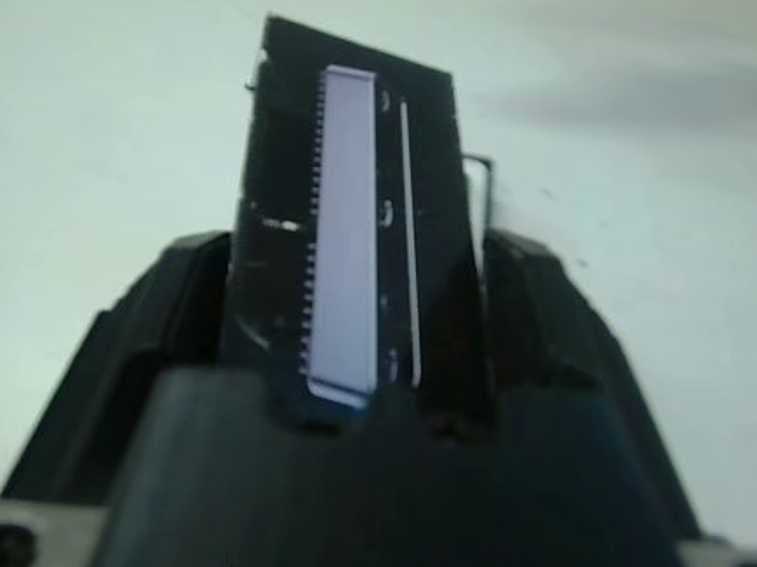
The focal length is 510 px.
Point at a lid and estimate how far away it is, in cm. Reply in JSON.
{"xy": [354, 216], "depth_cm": 10.6}
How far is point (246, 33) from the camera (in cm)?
33.6
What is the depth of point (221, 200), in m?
0.248
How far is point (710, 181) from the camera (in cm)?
26.6
